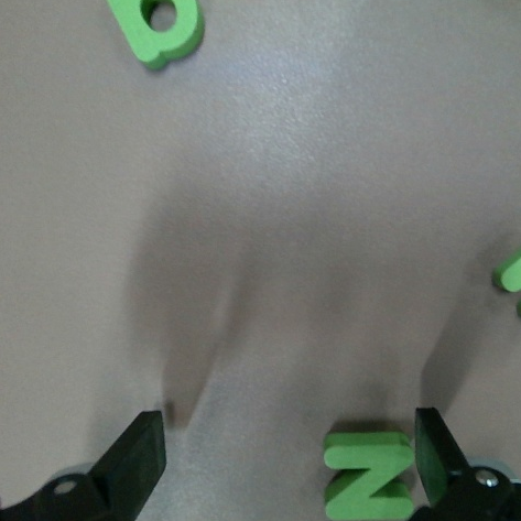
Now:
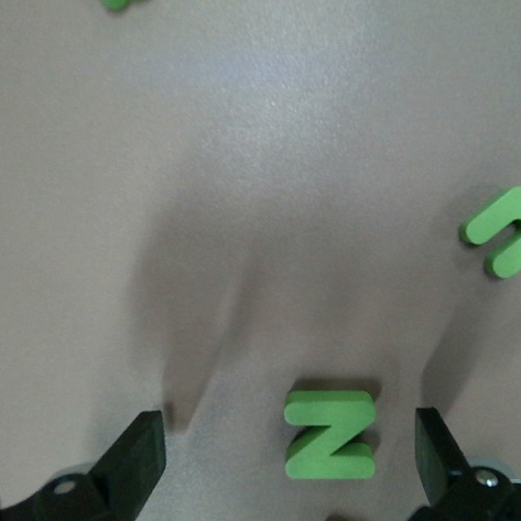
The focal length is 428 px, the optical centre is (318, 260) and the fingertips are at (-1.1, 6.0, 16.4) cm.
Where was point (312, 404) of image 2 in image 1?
[351, 448]
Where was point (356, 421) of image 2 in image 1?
[394, 463]
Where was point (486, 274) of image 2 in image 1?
[519, 318]
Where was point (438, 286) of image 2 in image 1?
[473, 330]
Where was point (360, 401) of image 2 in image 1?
[398, 444]
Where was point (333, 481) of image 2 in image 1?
[370, 520]
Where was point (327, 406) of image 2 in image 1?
[366, 450]
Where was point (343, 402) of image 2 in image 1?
[381, 445]
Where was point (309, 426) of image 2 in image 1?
[349, 468]
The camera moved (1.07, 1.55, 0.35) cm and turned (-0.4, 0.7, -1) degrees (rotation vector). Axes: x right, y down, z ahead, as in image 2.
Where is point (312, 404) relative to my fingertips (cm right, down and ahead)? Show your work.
Same point in image 1: (351, 448)
Lens distortion: small
Without the rotation = (351, 448) rotated by (0.4, -0.7, 1) degrees = (342, 445)
Disparity in y = 445 − 404 = 41 px
Pixels from centre = 445 − 260 = 185 px
Depth = (focal length × move down − pixels from centre × move ahead) ÷ disparity = (428 × 1.55 − 185 × 0.35) ÷ 41 = (663.4 − 64.75) ÷ 41 = 598.65 ÷ 41 = 14.6 cm
Right of the camera = (x − centre x) × depth ÷ focal length = (312 − 318) × 14.6 ÷ 428 = -0.2 cm
Down from the camera = (y − centre y) × depth ÷ focal length = (404 − 260) × 14.6 ÷ 428 = 4.9 cm
Offset = (right, down, depth) − fingertips = (-0.2, 4.9, 14.6) − (-1.1, 6.0, 16.4) = (0.9, -1.1, -1.8) cm
Between the fingers? maybe
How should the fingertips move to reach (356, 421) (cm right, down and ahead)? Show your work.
Same point in image 1: (394, 463)
Lens distortion: small
Without the rotation = (394, 463) rotated by (0.4, -0.7, 1) degrees = (385, 460)
Disparity in y = 460 − 421 = 39 px
Pixels from centre = 460 − 260 = 200 px
Depth = (focal length × move down − pixels from centre × move ahead) ÷ disparity = (428 × 1.55 − 200 × 0.35) ÷ 39 = (663.4 − 70) ÷ 39 = 593.4 ÷ 39 = 15.2 cm
Right of the camera = (x − centre x) × depth ÷ focal length = (356 − 318) × 15.2 ÷ 428 = 1.3 cm
Down from the camera = (y − centre y) × depth ÷ focal length = (421 − 260) × 15.2 ÷ 428 = 5.7 cm
Offset = (right, down, depth) − fingertips = (1.3, 5.7, 15.2) − (-1.1, 6.0, 16.4) = (2.4, -0.3, -1.2) cm
Between the fingers? maybe
